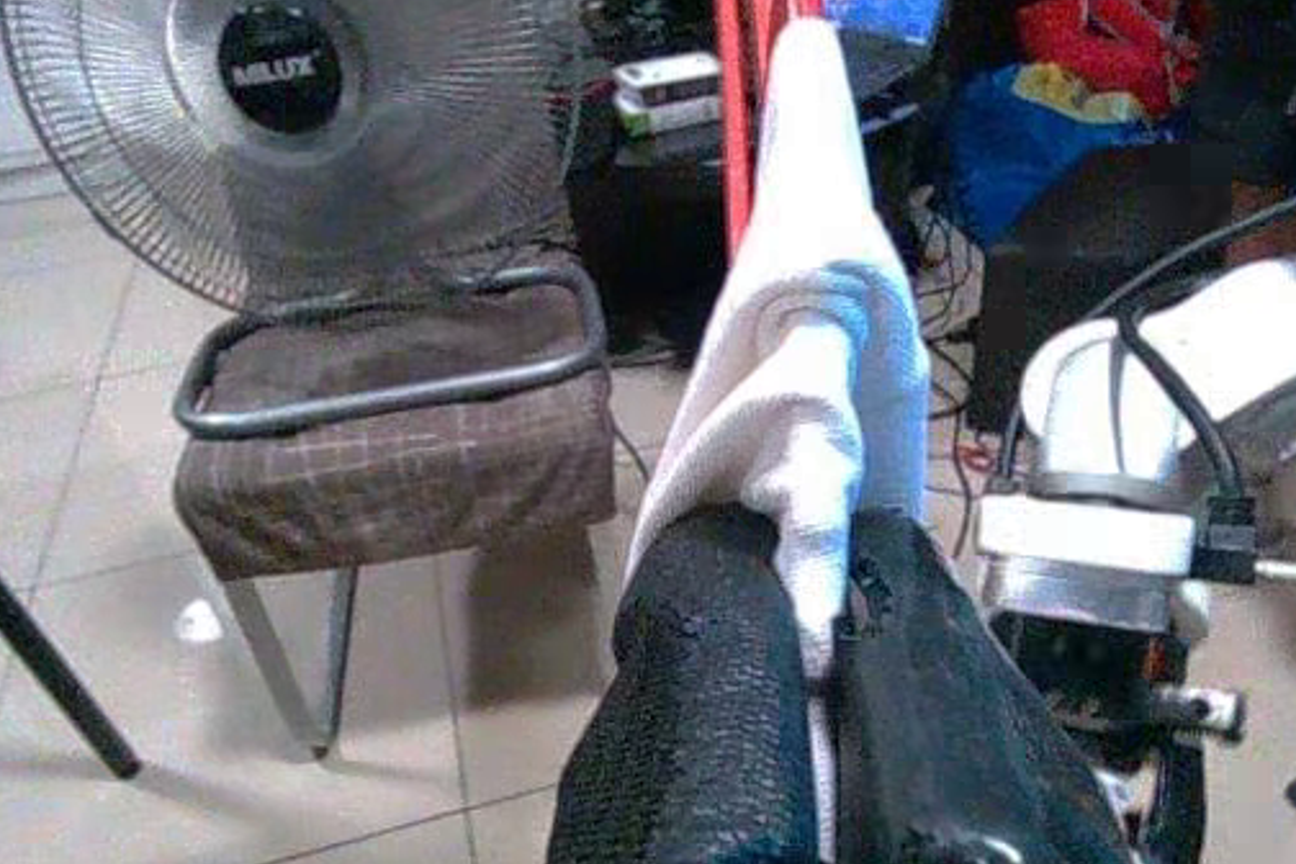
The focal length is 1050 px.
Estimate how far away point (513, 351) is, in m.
1.080
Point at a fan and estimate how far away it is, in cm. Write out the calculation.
Location: (289, 63)
Opposite edges: (19, 86), (561, 86)
Span in the image = 561 - 19 = 542 px
Actual span ~ 46.1 cm
Depth = focal length * actual span / span in the image = 1050 * 46.1 / 542 = 89.3 cm
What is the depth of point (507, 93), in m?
0.998
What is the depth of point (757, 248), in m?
0.087
